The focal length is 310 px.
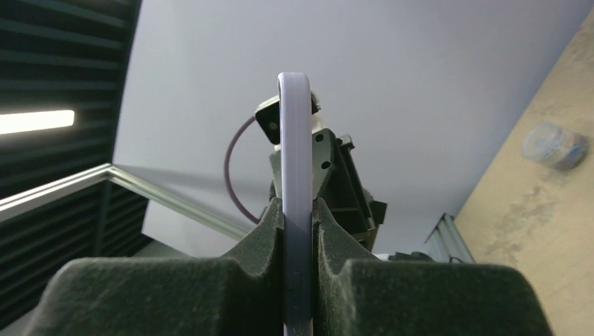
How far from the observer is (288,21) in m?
0.683

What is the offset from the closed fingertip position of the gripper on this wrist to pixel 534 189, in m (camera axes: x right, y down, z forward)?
(0.376, 0.011, 0.335)

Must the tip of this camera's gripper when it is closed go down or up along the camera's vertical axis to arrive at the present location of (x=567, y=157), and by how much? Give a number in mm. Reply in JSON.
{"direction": "up", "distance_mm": 37}

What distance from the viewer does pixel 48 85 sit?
213.2 centimetres

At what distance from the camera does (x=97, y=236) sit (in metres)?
2.926

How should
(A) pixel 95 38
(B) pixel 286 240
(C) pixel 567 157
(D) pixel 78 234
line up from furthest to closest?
(D) pixel 78 234
(A) pixel 95 38
(C) pixel 567 157
(B) pixel 286 240

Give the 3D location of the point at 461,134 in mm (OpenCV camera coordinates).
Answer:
(355, -86, 677)

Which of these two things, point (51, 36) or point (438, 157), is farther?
point (51, 36)

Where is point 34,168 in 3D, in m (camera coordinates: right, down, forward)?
(-1.996, -0.035, 2.237)

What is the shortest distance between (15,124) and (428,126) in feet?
7.597

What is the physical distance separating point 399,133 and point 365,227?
51.1cm

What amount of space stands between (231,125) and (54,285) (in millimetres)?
790

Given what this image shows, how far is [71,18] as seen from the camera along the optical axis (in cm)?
216.8

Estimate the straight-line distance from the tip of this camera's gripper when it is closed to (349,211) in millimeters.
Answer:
104

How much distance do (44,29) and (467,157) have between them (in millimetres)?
2641

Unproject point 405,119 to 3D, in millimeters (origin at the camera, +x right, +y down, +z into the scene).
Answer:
(234, -123, 694)

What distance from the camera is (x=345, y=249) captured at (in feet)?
0.274

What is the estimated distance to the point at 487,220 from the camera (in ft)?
1.889

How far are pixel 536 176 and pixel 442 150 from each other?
22.0 cm

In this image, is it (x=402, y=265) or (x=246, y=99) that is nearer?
(x=402, y=265)

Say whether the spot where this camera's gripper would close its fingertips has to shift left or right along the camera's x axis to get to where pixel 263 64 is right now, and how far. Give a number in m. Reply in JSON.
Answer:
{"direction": "left", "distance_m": 0.093}

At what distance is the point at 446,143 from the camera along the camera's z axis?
689 millimetres

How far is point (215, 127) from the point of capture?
80.7 cm

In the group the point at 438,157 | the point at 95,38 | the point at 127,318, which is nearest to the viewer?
the point at 127,318

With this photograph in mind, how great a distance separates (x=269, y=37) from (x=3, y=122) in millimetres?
1957

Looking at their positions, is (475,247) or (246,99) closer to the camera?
(475,247)

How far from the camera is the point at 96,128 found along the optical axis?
102.82 inches
